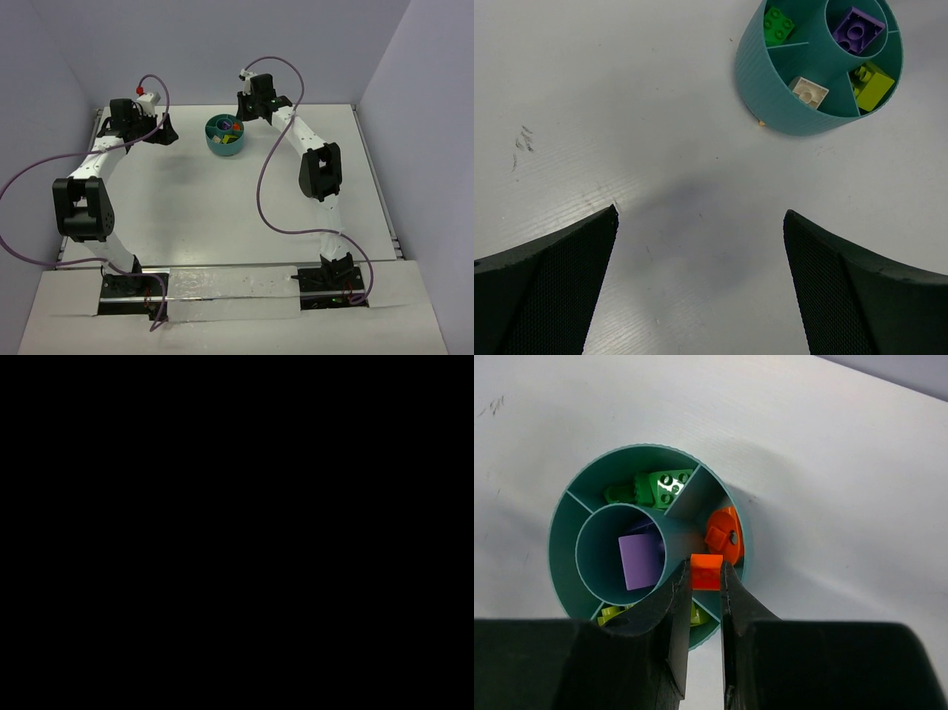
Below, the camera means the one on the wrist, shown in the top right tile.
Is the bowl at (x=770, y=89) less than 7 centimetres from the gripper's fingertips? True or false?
false

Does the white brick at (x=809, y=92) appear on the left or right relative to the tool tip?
right

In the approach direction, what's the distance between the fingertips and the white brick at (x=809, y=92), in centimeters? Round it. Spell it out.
sixteen centimetres

